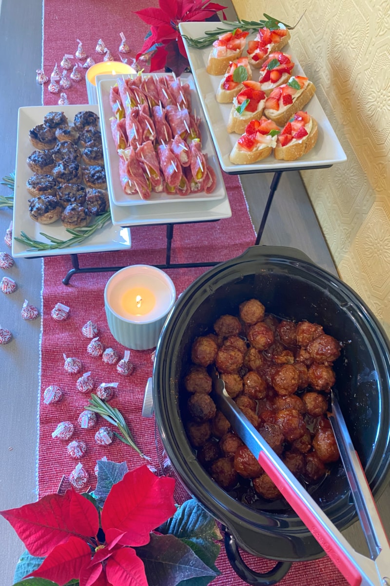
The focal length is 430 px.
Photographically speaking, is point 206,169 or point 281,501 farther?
point 206,169

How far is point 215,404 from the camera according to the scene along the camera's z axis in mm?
710

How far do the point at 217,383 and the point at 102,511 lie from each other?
0.28 metres

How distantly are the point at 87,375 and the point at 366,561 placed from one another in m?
0.61

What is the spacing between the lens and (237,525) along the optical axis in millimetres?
509

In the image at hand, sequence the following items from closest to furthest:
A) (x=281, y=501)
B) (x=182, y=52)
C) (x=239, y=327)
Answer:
(x=281, y=501) → (x=239, y=327) → (x=182, y=52)

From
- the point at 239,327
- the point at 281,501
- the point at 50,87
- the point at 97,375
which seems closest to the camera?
the point at 281,501

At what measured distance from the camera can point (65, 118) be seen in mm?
1132

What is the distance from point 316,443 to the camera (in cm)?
67

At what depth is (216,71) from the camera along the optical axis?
0.98 metres

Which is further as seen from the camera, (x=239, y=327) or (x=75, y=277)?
(x=75, y=277)

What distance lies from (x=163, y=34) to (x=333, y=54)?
0.44 m

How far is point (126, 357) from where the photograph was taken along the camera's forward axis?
0.93m

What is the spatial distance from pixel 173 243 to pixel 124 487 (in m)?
0.72

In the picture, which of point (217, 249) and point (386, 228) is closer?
point (386, 228)

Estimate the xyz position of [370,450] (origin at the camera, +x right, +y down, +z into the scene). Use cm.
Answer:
(25, 22, 60)

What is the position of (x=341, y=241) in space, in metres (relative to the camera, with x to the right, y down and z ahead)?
(0.35, -0.12, 1.02)

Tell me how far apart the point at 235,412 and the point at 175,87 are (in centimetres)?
79

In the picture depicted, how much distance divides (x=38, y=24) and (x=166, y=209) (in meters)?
1.12

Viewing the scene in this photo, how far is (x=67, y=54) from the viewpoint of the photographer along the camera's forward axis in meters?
1.46

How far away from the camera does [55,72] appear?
1366 mm

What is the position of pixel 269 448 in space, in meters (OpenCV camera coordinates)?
(0.10, 0.20, 0.56)

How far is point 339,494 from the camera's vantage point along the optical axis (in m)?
0.59
